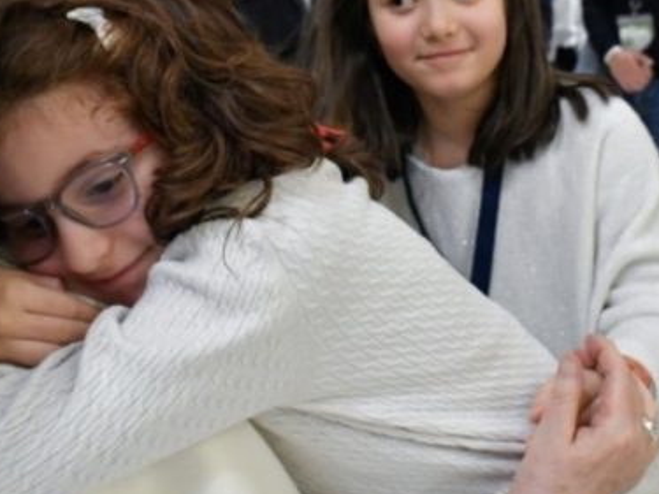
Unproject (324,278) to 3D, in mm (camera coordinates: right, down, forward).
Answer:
(-4, 21, 844)

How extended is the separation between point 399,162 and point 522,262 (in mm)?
204

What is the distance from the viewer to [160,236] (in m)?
0.88

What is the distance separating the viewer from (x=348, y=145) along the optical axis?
1.07m

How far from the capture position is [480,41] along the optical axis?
1.42 meters

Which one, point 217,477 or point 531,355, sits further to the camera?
point 531,355

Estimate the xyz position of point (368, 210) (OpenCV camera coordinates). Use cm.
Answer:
(3, -3, 91)

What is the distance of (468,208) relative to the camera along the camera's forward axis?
1.43m

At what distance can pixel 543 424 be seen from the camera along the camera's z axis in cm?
94

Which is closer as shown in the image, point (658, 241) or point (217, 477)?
point (217, 477)

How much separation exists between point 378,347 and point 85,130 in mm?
255

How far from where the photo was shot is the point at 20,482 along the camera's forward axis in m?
0.74

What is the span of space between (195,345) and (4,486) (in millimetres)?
138

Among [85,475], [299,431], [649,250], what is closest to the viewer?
[85,475]

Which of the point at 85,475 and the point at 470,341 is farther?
the point at 470,341

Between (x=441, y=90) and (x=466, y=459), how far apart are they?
572 millimetres

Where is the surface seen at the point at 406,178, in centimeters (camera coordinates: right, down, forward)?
(9, -8, 149)

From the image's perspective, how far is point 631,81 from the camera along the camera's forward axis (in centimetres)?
465

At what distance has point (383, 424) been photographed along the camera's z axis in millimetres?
922

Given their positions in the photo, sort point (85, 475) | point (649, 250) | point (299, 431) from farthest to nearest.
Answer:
point (649, 250)
point (299, 431)
point (85, 475)

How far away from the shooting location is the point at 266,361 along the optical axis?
81cm

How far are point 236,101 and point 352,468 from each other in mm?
284

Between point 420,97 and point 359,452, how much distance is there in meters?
0.68
